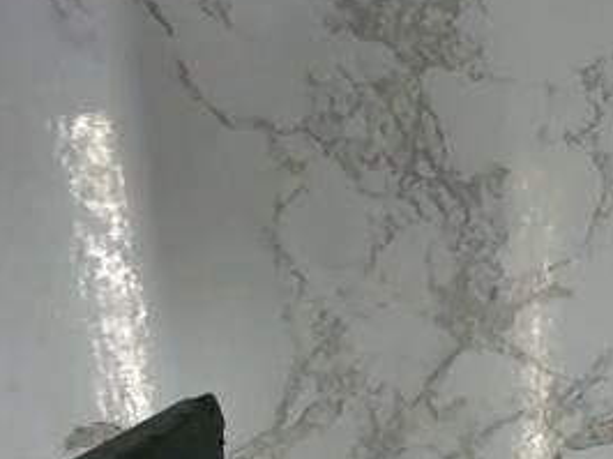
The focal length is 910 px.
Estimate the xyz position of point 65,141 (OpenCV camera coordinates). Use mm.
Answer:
(-49, -18, 204)

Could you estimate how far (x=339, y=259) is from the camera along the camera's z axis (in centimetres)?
21.1

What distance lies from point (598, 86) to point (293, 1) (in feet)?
0.232

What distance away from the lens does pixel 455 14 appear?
0.657 feet

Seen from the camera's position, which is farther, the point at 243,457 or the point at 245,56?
the point at 243,457

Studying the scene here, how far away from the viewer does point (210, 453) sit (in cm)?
14.6

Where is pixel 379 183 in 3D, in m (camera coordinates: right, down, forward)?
(0.017, -0.010, 0.208)

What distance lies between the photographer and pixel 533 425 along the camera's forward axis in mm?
222

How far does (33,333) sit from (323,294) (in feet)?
0.210

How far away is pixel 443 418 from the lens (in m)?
0.221

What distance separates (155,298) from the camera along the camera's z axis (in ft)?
0.696

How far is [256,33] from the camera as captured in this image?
0.657 ft

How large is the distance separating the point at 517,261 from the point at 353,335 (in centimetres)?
4.3

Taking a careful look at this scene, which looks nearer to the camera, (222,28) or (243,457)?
(222,28)

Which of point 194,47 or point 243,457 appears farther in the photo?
point 243,457

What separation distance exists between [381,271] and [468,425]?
0.046 metres

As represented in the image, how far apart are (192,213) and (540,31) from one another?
87 mm

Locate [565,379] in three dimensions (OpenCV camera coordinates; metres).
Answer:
(0.065, 0.038, 0.220)

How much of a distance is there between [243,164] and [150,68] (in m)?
0.027

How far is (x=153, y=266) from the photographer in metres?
0.211

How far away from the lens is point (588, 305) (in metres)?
0.216
